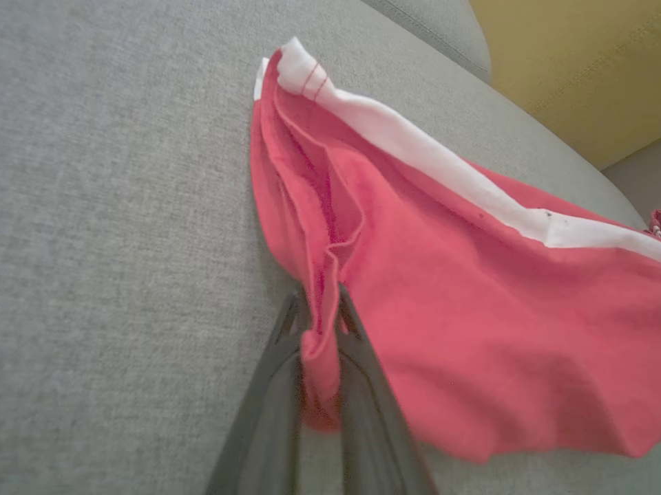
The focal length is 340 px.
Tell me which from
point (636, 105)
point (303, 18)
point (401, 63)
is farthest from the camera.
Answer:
point (636, 105)

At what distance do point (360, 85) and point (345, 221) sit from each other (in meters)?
0.116

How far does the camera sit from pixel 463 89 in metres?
0.309

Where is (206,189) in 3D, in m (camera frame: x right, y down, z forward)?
(-0.045, -0.021, 0.120)

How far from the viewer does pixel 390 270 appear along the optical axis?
4.83 inches

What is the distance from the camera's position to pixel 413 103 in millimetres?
230

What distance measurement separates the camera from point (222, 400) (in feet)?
0.315

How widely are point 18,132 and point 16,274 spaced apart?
0.149ft

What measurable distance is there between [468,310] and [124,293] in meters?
0.122

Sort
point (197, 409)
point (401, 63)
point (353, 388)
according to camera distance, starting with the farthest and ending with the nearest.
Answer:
point (401, 63) > point (197, 409) > point (353, 388)

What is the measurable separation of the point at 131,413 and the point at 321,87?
0.434ft

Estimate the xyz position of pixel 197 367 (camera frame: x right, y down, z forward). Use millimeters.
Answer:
(-39, 36, 96)

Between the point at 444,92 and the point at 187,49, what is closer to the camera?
the point at 187,49

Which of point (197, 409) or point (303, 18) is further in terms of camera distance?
point (303, 18)

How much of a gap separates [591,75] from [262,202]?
25.90 inches

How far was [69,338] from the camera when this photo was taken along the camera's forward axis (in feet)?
0.270

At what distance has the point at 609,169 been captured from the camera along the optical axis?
731 millimetres

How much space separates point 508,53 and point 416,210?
0.663 metres

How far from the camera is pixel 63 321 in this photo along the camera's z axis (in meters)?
0.083

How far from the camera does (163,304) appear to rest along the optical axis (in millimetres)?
97

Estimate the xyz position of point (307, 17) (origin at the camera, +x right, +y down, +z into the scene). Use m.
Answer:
(-0.015, -0.144, 0.212)

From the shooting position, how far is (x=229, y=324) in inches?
4.14

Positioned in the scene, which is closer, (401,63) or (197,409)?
(197,409)
